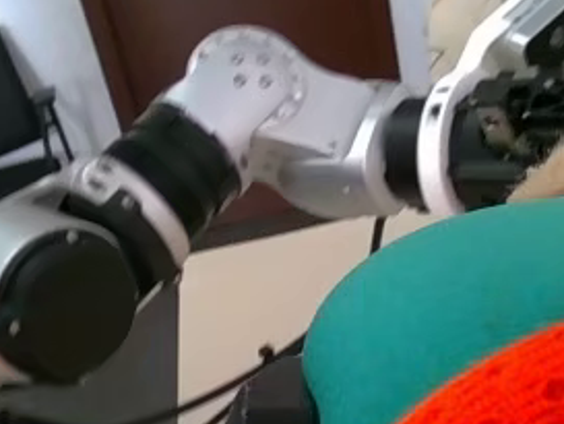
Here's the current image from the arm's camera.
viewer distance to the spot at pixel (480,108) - 35.1cm.
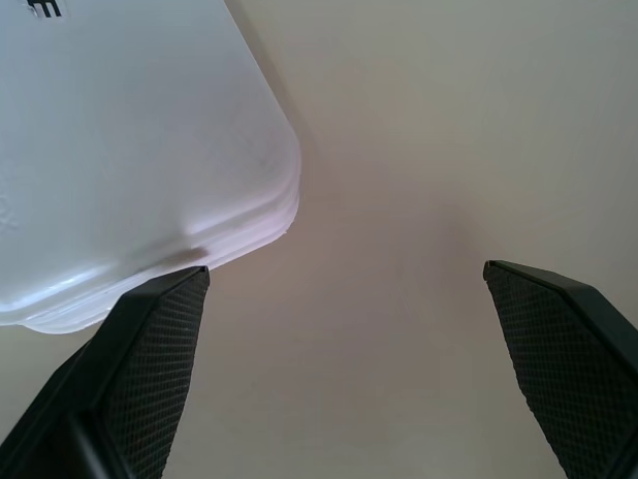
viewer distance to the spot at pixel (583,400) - 6.6cm.
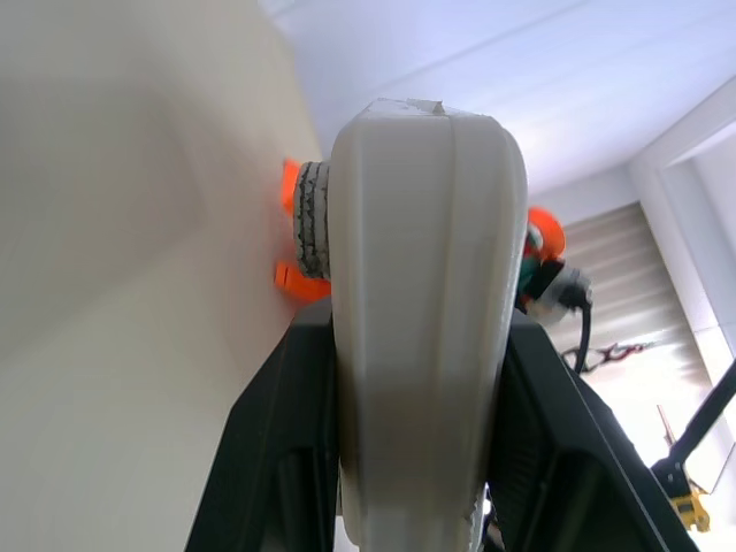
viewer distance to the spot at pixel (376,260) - 6.1cm.
